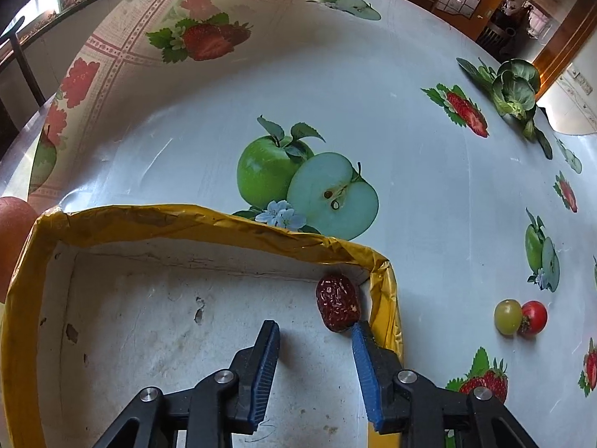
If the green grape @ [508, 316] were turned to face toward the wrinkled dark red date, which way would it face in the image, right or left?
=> Left
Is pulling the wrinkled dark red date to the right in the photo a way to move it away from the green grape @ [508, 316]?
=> No
